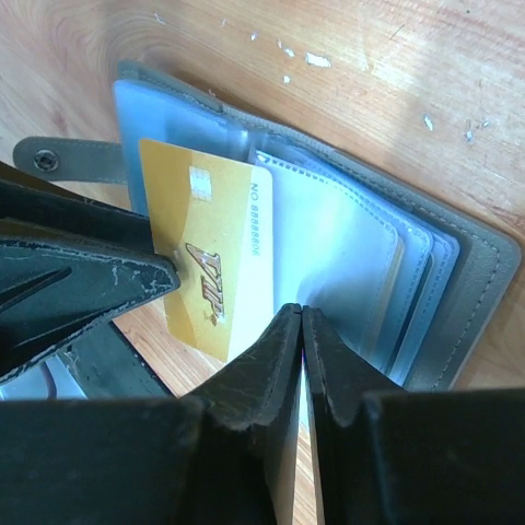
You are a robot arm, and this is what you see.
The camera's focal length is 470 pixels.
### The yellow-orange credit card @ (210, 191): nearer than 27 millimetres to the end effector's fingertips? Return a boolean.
false

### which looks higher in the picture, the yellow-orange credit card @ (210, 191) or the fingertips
the yellow-orange credit card @ (210, 191)

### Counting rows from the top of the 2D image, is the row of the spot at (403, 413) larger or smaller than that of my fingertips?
larger

